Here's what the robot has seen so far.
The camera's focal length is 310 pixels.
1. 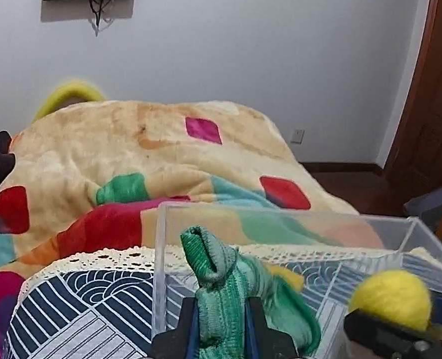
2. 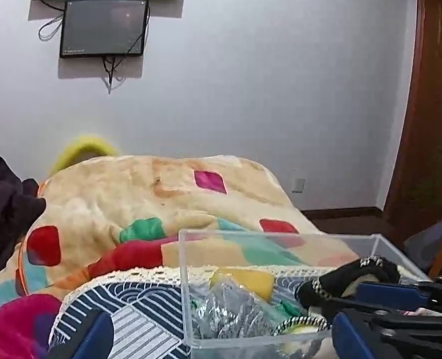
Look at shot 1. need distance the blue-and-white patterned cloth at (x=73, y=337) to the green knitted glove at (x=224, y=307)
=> Approximately 144 millimeters
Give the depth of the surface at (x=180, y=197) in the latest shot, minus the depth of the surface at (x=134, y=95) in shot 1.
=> -687 millimeters
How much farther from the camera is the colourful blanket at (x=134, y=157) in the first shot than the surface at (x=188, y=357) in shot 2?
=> 359 millimeters
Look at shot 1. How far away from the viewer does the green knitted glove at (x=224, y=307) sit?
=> Approximately 105 millimeters
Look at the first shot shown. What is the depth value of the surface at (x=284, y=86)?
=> Approximately 1669 millimeters
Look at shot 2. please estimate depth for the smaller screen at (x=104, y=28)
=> Approximately 1217 millimeters
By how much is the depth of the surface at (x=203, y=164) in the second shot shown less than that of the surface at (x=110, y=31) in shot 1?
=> 313 millimeters
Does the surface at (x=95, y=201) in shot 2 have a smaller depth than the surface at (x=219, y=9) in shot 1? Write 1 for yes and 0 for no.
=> 1
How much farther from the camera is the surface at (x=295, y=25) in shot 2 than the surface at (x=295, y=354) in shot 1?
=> 1523 millimeters
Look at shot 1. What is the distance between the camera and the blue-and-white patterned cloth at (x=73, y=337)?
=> Approximately 179 millimeters
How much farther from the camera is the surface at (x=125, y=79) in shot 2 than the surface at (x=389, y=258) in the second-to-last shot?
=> 1105 millimeters
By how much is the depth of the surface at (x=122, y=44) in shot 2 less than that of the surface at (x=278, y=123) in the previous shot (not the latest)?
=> 502 millimeters
